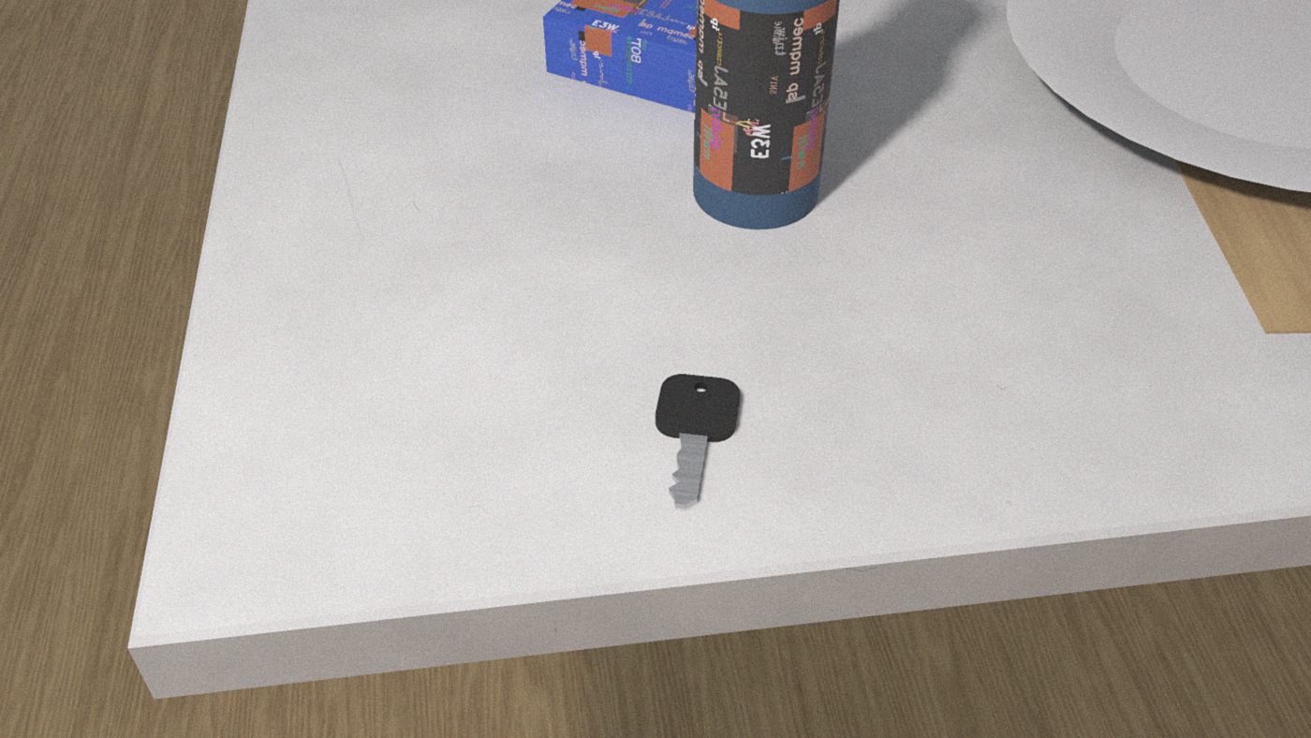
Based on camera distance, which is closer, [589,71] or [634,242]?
[634,242]

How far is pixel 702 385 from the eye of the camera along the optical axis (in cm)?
39.2

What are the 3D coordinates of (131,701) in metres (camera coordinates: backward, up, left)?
(-1.267, -0.329, 0.518)

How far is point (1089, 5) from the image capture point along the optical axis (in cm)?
54.0

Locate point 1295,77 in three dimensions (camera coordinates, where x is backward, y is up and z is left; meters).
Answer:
(-0.509, 0.116, -0.254)

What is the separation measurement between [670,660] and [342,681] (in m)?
0.330

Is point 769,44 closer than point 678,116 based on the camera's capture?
Yes

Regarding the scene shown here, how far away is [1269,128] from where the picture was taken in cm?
48.3

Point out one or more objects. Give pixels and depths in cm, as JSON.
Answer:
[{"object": "key", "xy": [695, 425], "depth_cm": 37.9}]

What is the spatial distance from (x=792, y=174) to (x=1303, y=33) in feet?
0.833

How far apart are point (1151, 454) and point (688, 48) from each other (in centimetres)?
22.7

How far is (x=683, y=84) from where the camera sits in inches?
19.46

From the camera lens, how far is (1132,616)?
1.336m

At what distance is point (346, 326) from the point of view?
41.4 cm

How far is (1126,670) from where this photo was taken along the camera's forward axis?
50.79 inches

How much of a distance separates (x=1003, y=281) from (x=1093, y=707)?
3.146 ft

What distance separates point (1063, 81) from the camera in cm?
48.7
